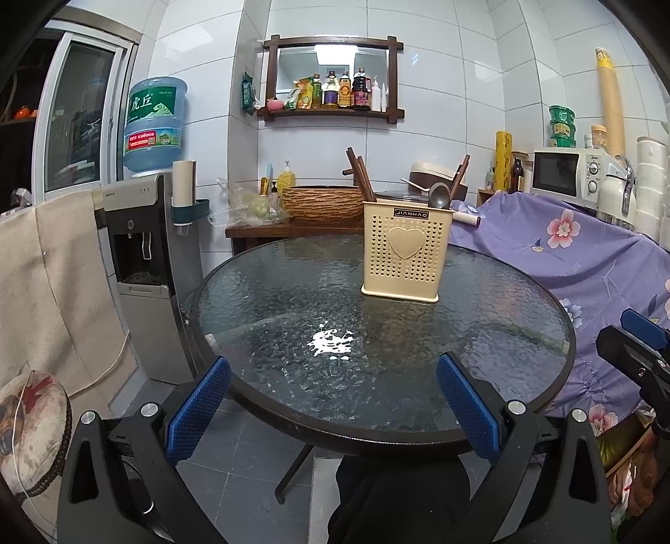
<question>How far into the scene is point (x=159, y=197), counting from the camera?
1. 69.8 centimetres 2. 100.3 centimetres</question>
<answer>1</answer>
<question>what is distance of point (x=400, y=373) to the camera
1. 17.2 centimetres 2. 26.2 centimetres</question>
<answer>2</answer>
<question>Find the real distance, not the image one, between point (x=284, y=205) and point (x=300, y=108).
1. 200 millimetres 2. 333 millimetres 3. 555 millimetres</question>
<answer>3</answer>
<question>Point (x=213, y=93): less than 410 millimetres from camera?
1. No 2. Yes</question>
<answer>1</answer>
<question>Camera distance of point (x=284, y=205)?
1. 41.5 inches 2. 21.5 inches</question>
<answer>1</answer>
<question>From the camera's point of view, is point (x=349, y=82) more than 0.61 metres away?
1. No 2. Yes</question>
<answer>2</answer>
